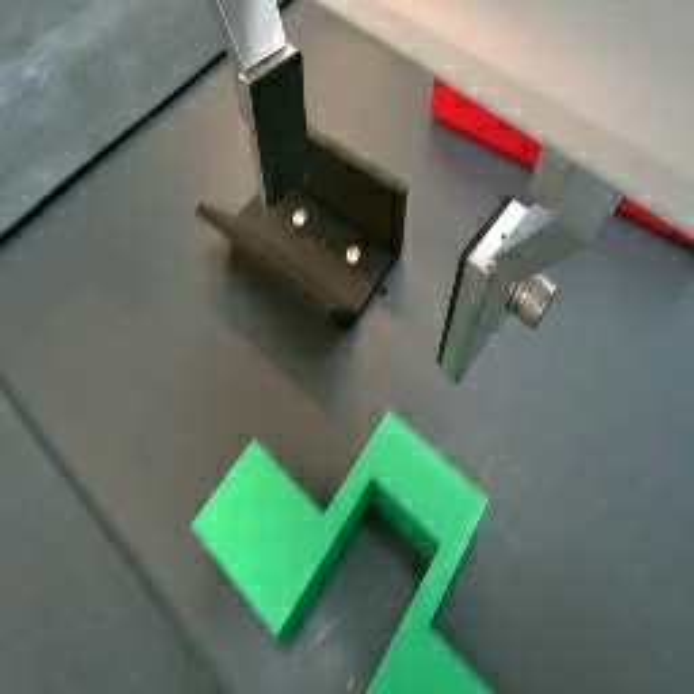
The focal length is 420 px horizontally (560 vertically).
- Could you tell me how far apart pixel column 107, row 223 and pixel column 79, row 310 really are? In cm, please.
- 6.7 cm
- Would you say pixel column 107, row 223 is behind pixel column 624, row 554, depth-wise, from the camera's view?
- yes
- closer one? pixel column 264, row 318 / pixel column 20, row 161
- pixel column 264, row 318
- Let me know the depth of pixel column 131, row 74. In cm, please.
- 39.0 cm
